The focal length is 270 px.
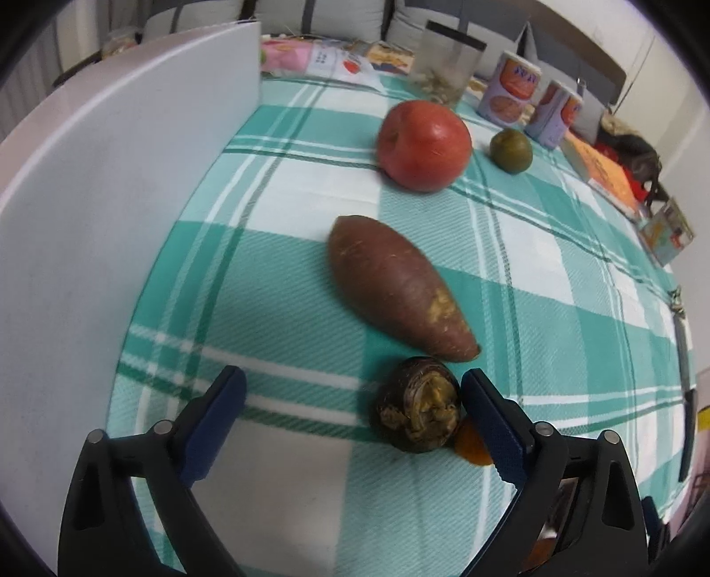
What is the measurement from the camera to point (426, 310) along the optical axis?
0.359 ft

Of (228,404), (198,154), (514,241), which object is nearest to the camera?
(228,404)

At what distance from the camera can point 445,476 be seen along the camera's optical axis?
10.3 cm

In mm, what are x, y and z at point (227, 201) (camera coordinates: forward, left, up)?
(158, 81, 60)

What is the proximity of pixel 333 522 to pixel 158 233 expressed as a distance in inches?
6.91

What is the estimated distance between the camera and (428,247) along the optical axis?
163 millimetres

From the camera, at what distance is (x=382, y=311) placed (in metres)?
0.115

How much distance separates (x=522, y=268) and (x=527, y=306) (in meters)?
0.031

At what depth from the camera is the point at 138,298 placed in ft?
0.388

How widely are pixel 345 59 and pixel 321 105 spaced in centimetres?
11.8

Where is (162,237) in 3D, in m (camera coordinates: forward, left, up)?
(0.134, 0.114, 0.034)

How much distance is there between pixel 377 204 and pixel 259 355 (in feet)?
0.390

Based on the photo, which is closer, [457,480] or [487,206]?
[457,480]

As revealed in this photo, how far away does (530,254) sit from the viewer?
7.12 inches

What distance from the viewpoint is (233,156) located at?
0.180 m

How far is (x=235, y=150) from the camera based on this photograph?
18.5cm

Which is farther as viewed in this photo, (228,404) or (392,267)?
(392,267)
